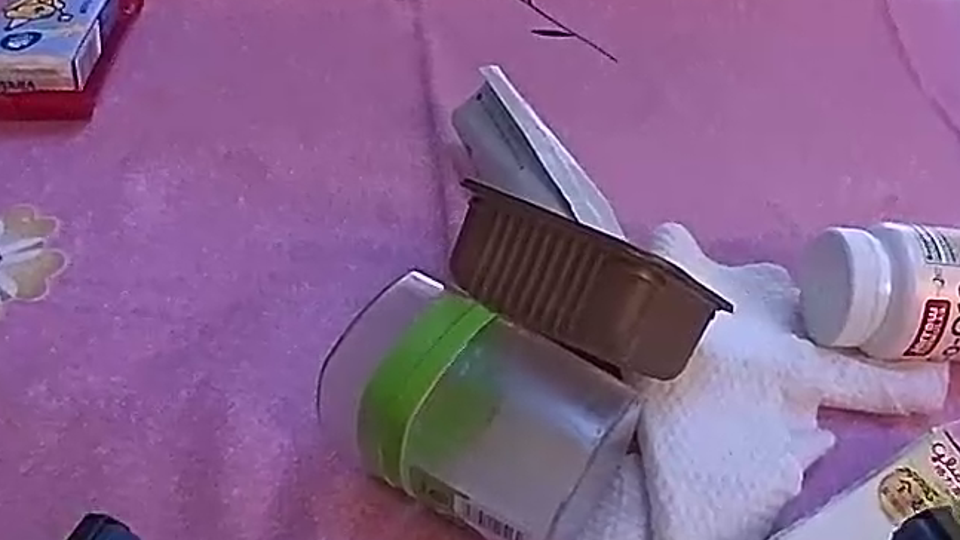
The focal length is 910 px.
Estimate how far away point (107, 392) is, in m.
0.257
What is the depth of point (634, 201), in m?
0.353
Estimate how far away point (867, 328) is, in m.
0.280
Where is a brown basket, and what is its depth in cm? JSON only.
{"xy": [589, 292], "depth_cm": 22.1}
